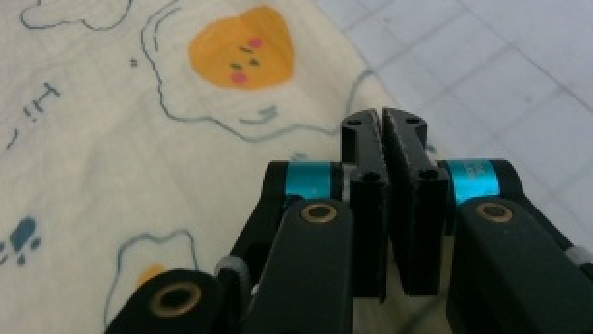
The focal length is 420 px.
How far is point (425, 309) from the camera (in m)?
0.082
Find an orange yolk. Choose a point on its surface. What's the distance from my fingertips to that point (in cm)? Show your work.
Where the fingertips would meet: at (368, 155), depth ≈ 11.2 cm
Orange yolk: at (242, 47), depth ≈ 14.4 cm
Ahead = object depth - fingertip depth = 14.4 - 11.2 = 3.2 cm
Right of the fingertips ≈ -4.1 cm
Down from the fingertips ≈ -3.5 cm
Distance = √(ahead² + right² + down²) = √(3.2² + (-4.1)² + (-3.5)²) = 6.3 cm
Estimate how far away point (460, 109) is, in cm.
11.8
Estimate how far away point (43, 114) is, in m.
0.153
